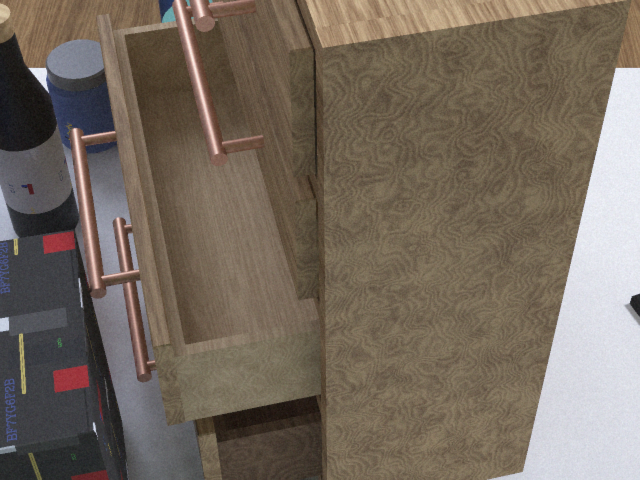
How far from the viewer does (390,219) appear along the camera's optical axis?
0.634m

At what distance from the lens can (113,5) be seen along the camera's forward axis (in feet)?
8.103

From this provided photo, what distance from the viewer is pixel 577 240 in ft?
3.408

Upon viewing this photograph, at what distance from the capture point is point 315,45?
55.6cm

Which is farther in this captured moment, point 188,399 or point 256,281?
point 256,281

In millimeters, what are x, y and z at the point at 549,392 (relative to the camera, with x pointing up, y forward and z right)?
(-122, 930, 184)

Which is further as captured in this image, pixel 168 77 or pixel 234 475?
pixel 168 77

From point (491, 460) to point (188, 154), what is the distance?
339 mm

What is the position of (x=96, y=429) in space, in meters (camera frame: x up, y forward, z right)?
(-0.107, 0.655, -0.126)

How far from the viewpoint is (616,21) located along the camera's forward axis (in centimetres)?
56.6

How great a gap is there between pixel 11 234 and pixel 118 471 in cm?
34.8

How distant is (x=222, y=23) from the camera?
858mm

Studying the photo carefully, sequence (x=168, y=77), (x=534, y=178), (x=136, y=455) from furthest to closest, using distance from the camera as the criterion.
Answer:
(x=168, y=77)
(x=136, y=455)
(x=534, y=178)

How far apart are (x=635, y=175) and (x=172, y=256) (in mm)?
472

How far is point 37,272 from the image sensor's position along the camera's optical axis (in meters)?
0.723

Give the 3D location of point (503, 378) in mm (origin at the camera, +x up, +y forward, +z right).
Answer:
(-93, 778, 123)

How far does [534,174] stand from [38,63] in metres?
1.869

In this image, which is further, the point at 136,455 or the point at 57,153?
the point at 57,153

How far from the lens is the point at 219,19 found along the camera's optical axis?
875mm

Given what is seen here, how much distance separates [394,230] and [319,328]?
0.387ft

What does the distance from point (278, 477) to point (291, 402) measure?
2.79 inches

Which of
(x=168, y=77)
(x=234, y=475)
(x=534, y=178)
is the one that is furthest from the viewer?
(x=168, y=77)

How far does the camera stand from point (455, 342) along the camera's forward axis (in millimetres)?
734
